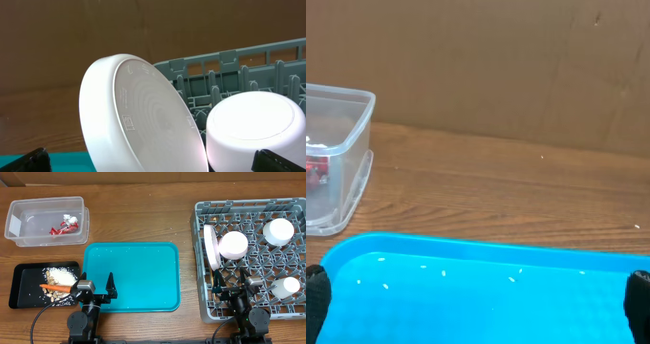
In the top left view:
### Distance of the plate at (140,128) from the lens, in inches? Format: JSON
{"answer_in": 6.9}

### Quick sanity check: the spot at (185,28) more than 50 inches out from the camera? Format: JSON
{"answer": false}

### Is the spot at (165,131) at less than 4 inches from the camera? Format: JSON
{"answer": false}

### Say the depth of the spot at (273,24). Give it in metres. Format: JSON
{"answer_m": 0.528}

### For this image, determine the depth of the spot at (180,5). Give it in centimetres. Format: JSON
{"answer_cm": 54.3}

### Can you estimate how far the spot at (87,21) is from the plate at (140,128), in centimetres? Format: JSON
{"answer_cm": 51.1}

